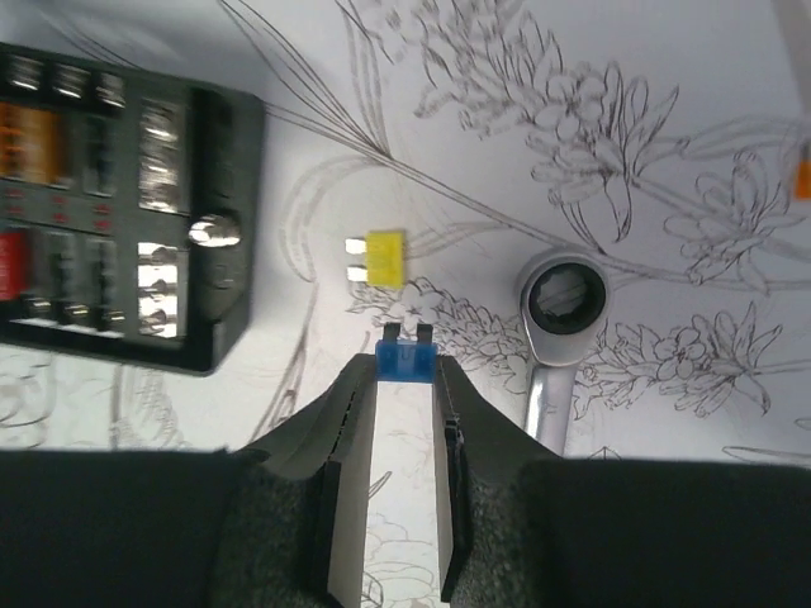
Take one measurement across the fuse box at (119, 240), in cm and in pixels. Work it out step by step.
Actual span ≈ 8.4 cm
Endpoints: (110, 360), (134, 70)
Span in pixels = √((134 - 110)² + (360 - 70)²) = 291 px
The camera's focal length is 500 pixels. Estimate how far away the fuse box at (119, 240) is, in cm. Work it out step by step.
Depth = focal length × actual span / span in pixels = 500 × 8.4 / 291 = 14.4 cm
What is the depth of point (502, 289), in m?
0.18
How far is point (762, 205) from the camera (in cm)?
16.8
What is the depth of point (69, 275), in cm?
15.1
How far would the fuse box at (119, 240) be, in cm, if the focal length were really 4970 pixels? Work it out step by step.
Depth = focal length × actual span / span in pixels = 4970 × 8.4 / 291 = 143.5 cm
